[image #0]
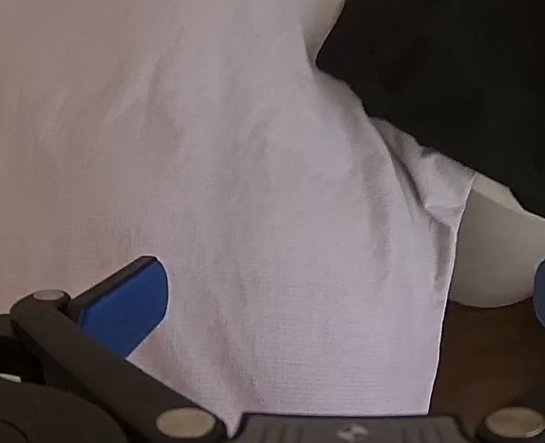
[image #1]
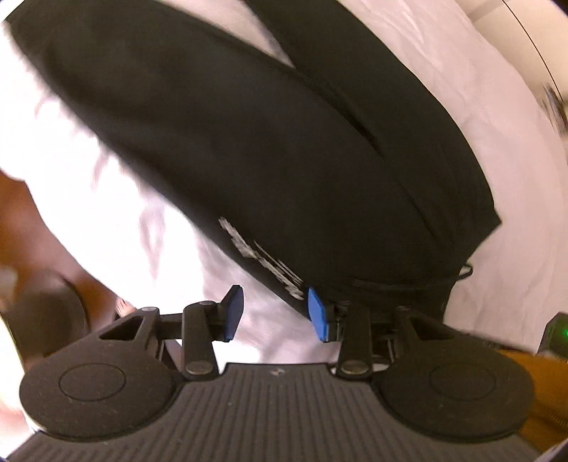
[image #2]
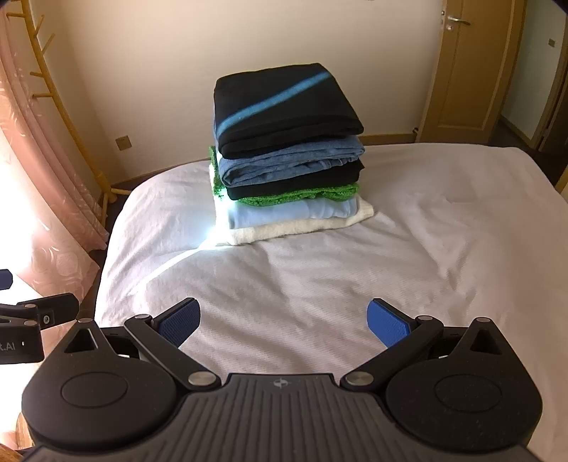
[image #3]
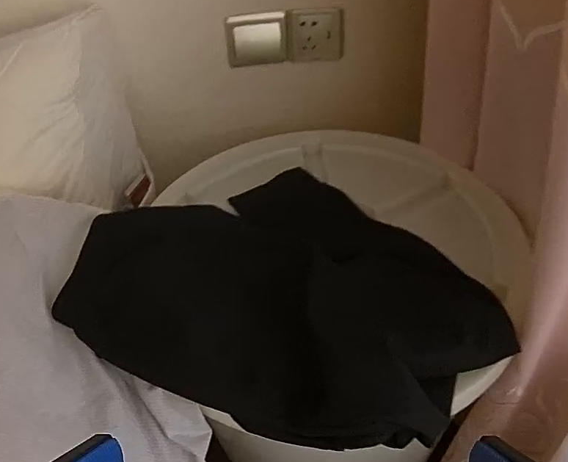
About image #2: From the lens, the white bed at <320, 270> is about 481 mm away.
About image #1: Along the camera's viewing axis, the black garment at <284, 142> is 271 mm out.
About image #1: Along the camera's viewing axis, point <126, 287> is 229 mm out.
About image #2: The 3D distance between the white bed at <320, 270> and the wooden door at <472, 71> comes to 1770 mm.
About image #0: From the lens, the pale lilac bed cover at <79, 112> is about 456 mm away.
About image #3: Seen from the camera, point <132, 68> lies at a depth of 773 mm.
